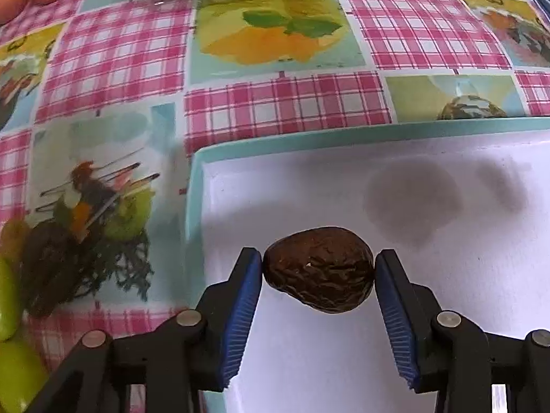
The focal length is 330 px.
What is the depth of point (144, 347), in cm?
6.5
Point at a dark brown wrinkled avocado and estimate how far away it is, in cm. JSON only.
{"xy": [325, 267], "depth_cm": 10.8}
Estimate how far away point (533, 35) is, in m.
0.242
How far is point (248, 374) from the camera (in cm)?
12.8
